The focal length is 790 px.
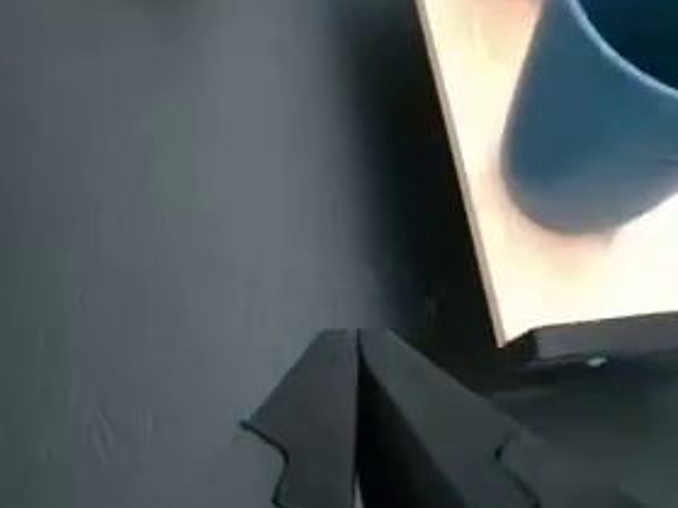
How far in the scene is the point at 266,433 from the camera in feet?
0.239

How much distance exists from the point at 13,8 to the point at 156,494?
0.331 metres

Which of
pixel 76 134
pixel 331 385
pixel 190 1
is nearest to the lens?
pixel 331 385

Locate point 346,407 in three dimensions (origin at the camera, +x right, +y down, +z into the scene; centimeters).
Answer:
(0.0, 1.5, 8.0)

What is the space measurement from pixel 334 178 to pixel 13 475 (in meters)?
0.249

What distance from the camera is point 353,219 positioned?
478mm

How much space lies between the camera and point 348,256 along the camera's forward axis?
1.540 feet

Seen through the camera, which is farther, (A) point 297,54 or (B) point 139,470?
(A) point 297,54

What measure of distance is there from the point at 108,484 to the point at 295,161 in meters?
0.217

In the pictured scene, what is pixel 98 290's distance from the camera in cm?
44.7

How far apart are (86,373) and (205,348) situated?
67mm

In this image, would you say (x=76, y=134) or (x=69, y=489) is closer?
(x=69, y=489)

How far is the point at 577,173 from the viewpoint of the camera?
0.868 ft

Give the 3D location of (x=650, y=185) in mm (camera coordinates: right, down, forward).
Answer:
(98, -22, 257)

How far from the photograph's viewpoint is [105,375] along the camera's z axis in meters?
0.430

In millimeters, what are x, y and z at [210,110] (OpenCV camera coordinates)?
(-83, -92, 494)

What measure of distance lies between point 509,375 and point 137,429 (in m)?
0.209

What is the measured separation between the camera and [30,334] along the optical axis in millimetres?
434

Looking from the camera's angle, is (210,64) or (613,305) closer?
(613,305)

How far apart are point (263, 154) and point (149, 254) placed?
9.5 centimetres

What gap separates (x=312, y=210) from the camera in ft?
1.567

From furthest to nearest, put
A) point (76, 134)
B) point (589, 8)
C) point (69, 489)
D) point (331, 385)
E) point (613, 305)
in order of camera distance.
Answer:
1. point (76, 134)
2. point (69, 489)
3. point (613, 305)
4. point (589, 8)
5. point (331, 385)

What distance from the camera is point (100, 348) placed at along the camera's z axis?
0.435 meters
